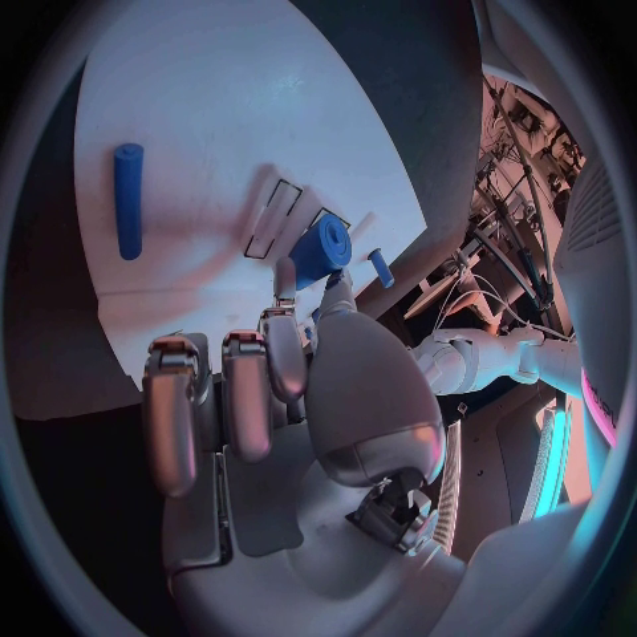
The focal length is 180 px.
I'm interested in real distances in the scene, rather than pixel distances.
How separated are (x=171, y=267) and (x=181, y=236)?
2.5cm

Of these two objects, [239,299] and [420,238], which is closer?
[239,299]

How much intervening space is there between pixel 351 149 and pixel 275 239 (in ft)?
0.255

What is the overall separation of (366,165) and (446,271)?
5.800 ft

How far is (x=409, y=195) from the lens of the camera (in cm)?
17.4

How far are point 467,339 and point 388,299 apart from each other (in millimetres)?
271

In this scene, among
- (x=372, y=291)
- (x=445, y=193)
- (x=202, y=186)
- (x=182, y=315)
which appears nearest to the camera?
(x=202, y=186)

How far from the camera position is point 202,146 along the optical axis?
0.208 ft

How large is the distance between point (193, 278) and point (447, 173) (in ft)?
1.021

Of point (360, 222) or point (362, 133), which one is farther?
point (360, 222)

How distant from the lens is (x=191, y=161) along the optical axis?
0.065 meters

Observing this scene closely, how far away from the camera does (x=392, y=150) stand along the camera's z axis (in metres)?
0.117

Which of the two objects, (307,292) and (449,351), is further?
(449,351)

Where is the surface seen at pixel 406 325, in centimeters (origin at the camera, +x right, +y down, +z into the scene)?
(110.9, 7.6, 195.6)

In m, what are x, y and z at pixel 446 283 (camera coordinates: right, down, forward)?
(1.131, -0.236, 1.260)

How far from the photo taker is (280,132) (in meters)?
0.078

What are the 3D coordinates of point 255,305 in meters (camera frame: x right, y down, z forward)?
(-0.070, -0.011, 0.206)

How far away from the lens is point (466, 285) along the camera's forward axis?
1151mm

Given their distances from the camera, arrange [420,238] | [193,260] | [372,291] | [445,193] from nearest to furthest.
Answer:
[193,260] → [445,193] → [420,238] → [372,291]

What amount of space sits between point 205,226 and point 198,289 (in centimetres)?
5.8

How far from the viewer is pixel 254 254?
127 millimetres

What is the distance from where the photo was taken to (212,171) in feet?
0.251

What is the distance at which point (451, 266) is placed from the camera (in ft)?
4.249
